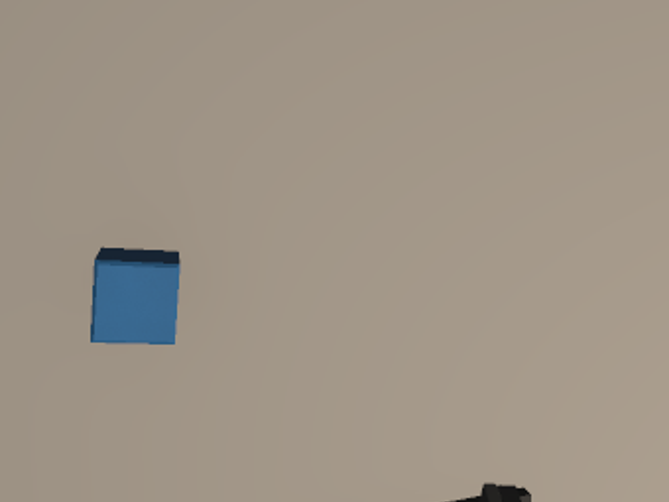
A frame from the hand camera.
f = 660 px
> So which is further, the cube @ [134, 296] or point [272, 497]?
Point [272, 497].
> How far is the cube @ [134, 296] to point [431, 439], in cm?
Roughly 14 centimetres.
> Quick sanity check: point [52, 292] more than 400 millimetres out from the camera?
No.
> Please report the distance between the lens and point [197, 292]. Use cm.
Roughly 24 centimetres.
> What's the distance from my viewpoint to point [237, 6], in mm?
Roughly 230 millimetres.
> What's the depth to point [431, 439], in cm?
Roughly 28 centimetres.
